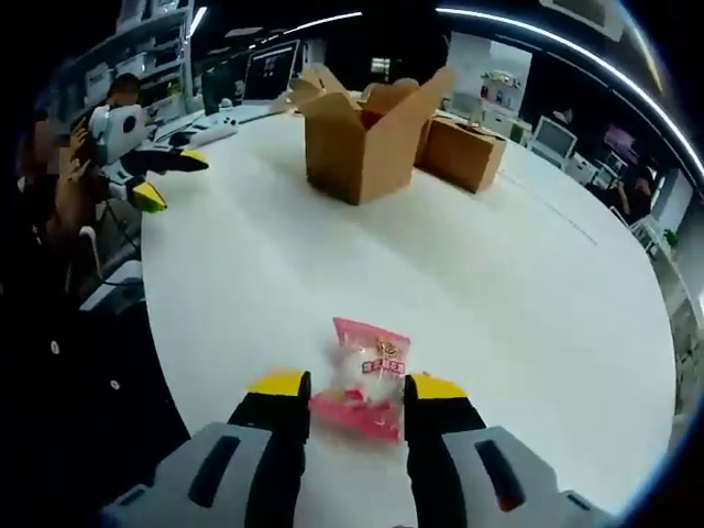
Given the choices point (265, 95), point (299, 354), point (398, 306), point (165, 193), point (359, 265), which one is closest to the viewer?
point (299, 354)

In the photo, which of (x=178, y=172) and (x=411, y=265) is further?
(x=178, y=172)

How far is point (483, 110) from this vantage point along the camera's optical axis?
2.22m

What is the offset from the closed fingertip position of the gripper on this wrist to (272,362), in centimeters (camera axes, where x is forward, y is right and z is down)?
(0.2, -6.4, 0.5)

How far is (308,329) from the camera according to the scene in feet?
0.48

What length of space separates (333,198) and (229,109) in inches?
35.14

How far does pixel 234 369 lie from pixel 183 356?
0.04m

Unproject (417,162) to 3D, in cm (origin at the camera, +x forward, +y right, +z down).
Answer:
(32.8, 9.4, -16.1)

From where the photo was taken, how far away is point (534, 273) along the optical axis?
19.8cm

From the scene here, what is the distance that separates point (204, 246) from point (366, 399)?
19.8cm

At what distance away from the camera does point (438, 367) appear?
5.28 inches

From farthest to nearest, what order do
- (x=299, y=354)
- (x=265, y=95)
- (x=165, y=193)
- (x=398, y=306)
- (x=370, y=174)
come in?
(x=265, y=95)
(x=165, y=193)
(x=370, y=174)
(x=398, y=306)
(x=299, y=354)

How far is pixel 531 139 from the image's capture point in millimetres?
1569

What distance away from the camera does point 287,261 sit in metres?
0.19

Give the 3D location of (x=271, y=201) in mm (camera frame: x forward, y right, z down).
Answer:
(242, -97, -72)

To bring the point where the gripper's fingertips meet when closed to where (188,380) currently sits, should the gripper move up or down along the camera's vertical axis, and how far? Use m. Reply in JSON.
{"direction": "down", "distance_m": 0.021}

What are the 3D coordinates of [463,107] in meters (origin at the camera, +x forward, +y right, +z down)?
(2.346, 1.434, -2.133)

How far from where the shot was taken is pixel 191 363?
119mm

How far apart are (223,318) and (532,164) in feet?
2.71

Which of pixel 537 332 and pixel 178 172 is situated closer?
pixel 537 332

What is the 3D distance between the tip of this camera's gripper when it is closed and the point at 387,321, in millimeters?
34

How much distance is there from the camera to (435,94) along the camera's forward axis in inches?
6.57

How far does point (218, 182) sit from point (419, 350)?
32.7 centimetres

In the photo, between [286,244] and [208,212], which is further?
[208,212]

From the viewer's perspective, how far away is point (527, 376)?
0.13 meters

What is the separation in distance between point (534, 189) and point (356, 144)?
0.41 meters

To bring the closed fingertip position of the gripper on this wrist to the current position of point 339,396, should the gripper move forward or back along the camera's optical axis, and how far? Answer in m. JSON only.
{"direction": "back", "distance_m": 0.031}
